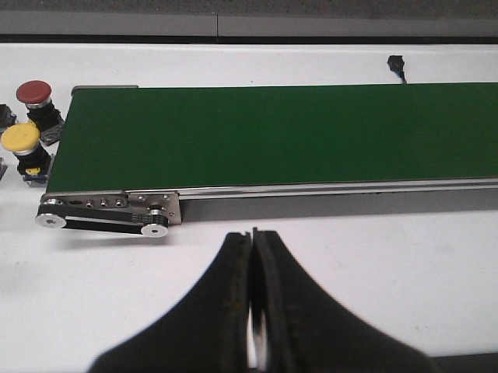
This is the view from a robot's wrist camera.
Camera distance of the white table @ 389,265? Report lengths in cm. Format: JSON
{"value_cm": 42.3}
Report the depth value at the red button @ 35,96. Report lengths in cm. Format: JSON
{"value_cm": 44.5}
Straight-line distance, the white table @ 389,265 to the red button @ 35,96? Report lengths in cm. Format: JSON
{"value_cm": 44.5}
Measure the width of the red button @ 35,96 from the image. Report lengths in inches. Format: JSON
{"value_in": 1.5}
